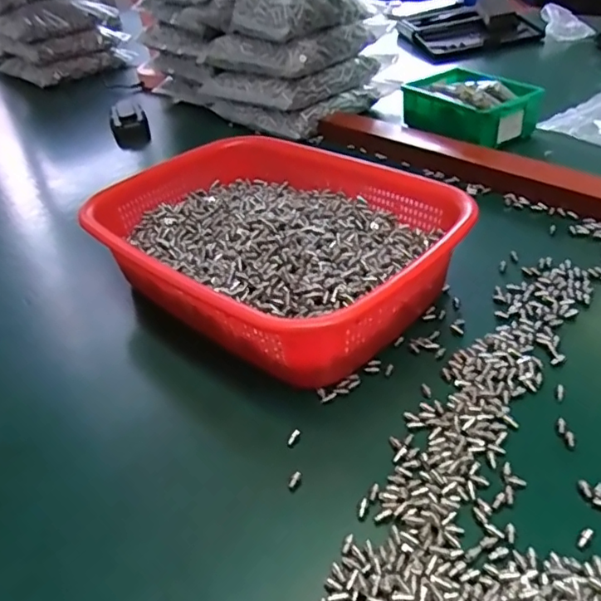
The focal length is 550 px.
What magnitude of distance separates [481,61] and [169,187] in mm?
672

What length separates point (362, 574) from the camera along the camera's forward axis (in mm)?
262

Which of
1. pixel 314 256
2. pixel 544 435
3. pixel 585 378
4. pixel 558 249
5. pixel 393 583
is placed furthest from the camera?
pixel 558 249

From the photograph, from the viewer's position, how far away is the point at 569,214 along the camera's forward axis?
50.4 centimetres

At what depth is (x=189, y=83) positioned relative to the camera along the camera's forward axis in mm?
875

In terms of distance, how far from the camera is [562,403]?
33.6 centimetres

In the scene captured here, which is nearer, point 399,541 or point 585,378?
point 399,541

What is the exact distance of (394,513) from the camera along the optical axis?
286 millimetres

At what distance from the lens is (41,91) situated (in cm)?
114.4

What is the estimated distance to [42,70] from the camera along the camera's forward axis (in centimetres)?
109.0

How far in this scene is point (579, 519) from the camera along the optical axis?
0.907ft

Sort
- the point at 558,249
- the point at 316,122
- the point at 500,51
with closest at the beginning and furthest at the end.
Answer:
the point at 558,249 < the point at 316,122 < the point at 500,51

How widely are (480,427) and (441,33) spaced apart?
91.7 cm

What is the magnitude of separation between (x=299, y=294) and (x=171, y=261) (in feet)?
0.381

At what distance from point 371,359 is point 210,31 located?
0.567 metres

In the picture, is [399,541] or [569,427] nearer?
[399,541]

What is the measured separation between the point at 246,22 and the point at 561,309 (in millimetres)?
532

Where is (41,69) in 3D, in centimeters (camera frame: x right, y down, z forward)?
(-51.3, -45.7, 109.6)

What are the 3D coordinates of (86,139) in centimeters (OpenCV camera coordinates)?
(-46.0, -34.7, 119.2)

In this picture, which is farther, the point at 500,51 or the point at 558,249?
the point at 500,51

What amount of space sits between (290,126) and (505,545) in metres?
0.571

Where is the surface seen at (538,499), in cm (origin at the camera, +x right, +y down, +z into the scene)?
(12.3, 10.3, 28.8)

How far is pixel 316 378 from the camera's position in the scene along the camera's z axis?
0.362 m
